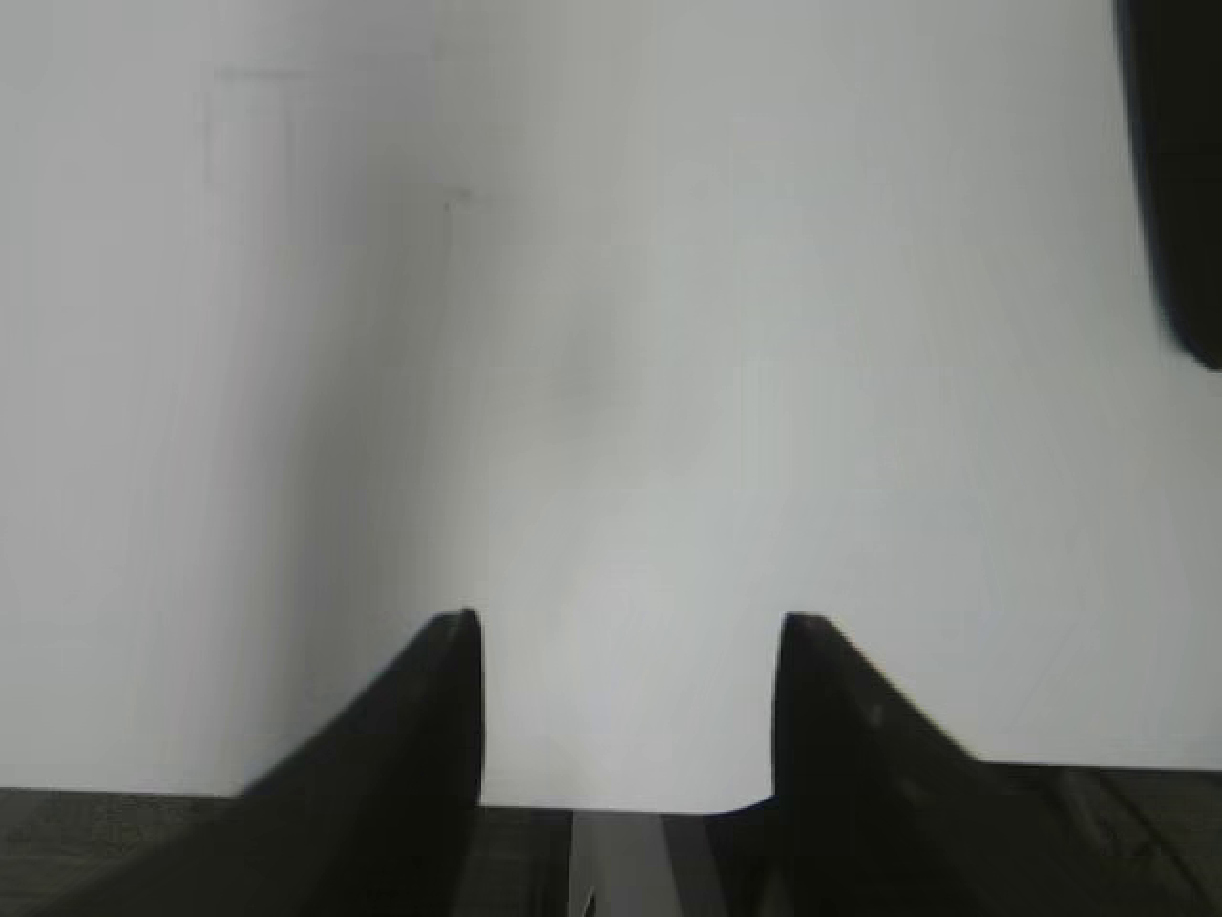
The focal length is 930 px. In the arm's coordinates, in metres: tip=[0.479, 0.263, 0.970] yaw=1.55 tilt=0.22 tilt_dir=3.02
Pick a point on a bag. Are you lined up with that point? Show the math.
Bag: pixel (1182, 172)
Going straight down, the gripper lands at: (611, 444)
Gap right in the image ~ 0.179 m
Gap up in the image ~ 0.091 m
Image right, in the arm's axes = (cos(yaw), sin(yaw)) = (cos(1.55), sin(1.55)) = (0.021, 1.000)
Image up, in the arm's axes = (-sin(yaw), cos(yaw)) = (-1.000, 0.021)
Move = gap right * image right + gap up * image up = 0.179 * (0.021, 1.000) + 0.091 * (-1.000, 0.021) = (-0.087, 0.181) m
New position = tip + move = (0.479, 0.263) + (-0.087, 0.181) = (0.392, 0.444) m
Length of the move = sqrt((-0.087)**2 + 0.181**2) = 0.201 m
Lined up (within 0.02 m)? 0.201 >= 0.02, so no
